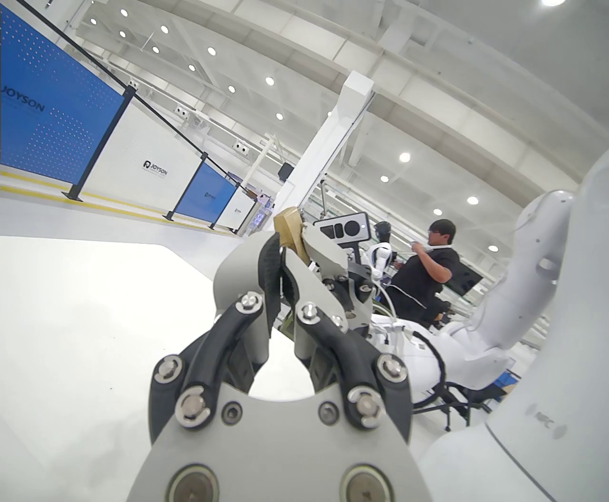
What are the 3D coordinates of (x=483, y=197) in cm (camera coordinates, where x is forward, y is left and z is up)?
(395.5, -353.3, 101.5)

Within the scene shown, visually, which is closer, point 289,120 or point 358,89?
point 358,89

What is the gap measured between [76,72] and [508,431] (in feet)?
8.62

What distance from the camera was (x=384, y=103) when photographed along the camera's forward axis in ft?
11.35

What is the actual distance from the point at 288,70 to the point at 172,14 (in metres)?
2.62

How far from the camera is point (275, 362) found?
0.51 metres

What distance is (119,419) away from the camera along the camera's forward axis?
0.23 m

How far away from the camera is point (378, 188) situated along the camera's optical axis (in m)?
5.74

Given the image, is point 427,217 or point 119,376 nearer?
point 119,376

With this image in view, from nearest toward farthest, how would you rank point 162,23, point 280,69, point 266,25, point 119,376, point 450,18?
point 119,376 < point 450,18 < point 266,25 < point 280,69 < point 162,23

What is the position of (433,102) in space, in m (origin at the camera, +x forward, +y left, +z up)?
(2.897, -1.939, 2.016)

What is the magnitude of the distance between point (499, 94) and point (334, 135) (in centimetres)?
204.3

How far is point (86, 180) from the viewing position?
204.7 centimetres

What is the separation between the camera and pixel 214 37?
160.14 inches

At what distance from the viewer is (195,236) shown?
11.201 ft

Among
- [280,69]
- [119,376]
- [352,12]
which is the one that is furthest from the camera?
[280,69]

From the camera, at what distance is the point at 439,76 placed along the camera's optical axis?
8.987 feet

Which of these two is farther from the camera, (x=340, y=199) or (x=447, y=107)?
(x=340, y=199)

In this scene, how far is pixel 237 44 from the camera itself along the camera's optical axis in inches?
157.11

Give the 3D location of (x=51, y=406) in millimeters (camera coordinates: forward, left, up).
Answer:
(192, 226, -145)

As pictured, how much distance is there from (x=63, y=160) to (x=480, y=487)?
2770mm

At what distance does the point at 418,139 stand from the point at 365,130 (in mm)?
962

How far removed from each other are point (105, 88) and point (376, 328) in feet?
8.50
